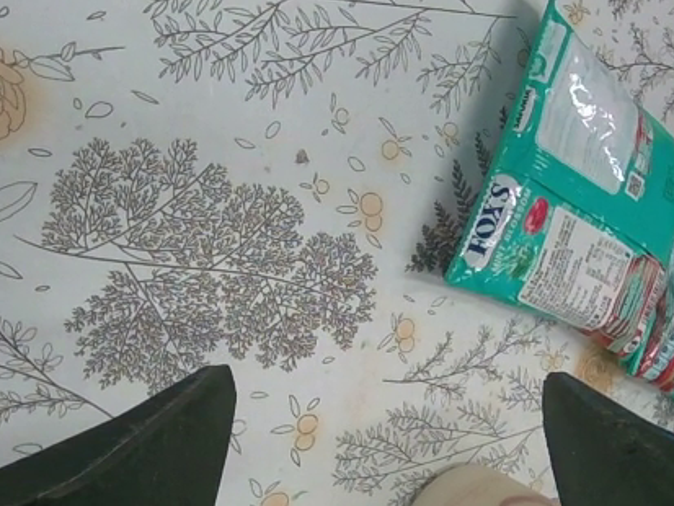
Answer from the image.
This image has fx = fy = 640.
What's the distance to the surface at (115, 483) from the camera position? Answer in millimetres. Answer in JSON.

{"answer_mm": 89}

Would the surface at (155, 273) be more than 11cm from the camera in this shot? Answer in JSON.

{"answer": true}

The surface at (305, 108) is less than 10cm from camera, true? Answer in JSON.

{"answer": false}

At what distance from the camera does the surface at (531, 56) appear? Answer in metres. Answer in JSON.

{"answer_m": 0.282}

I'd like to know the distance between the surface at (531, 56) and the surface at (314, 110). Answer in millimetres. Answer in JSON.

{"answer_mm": 104}

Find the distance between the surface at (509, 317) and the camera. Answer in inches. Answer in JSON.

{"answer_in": 12.7}

